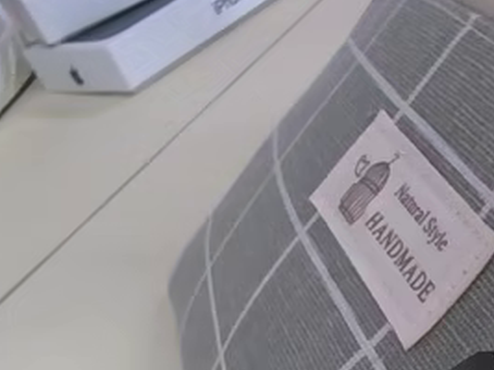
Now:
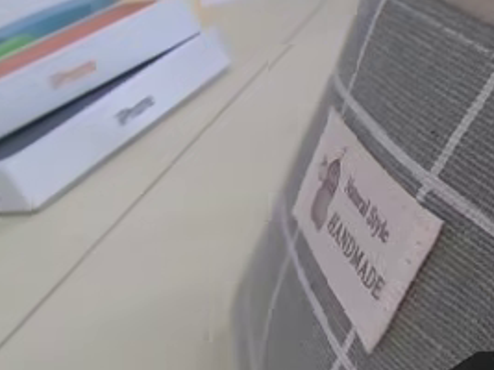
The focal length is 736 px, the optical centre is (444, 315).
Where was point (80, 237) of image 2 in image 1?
[173, 118]
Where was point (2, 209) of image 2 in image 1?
[103, 89]
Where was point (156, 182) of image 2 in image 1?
[246, 70]
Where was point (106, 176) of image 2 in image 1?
[199, 63]
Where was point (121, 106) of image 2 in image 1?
out of view
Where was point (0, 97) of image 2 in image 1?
out of view
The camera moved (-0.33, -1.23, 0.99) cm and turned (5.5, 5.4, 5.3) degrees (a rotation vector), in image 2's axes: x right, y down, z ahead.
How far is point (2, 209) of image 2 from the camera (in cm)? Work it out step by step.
Match in image 1: (103, 89)
Lens distortion: too large to triangulate
Depth by eye ≈ 38.4 cm
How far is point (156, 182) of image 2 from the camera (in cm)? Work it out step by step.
Match in image 1: (246, 70)
Lens distortion: small
Corrected for the turn = (246, 70) rotated by (-5.5, -5.4, -5.3) degrees = (157, 162)
Parallax in y = 162 - 182 = -20 px
Pixels from centre = 162 - 315 = -153 px
Depth = (focal length * move down - pixels from centre * move ahead) / parallax = (736 * (-1.23) - (-153) * 0.99) / (-20) = (-905.28 - (-151.47)) / (-20) = -753.81 / (-20) = 37.7 cm
